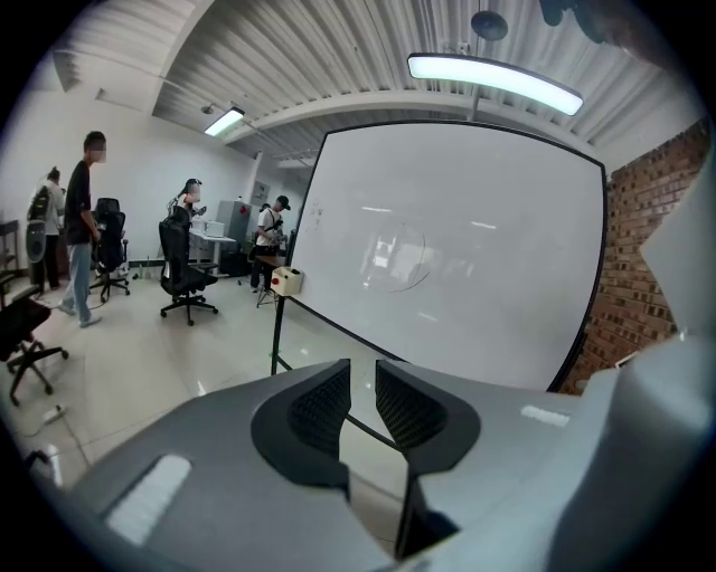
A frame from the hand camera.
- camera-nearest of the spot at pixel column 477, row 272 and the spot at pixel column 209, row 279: The spot at pixel column 477, row 272
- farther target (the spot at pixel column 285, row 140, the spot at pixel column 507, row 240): The spot at pixel column 285, row 140
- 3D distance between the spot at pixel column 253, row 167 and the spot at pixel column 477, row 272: 15.8 ft
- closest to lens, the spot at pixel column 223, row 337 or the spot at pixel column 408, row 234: The spot at pixel column 408, row 234
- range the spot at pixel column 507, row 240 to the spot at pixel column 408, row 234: 1.0 ft
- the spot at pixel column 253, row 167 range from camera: 10.5 ft
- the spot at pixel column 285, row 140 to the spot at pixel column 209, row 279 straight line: 9.6 ft
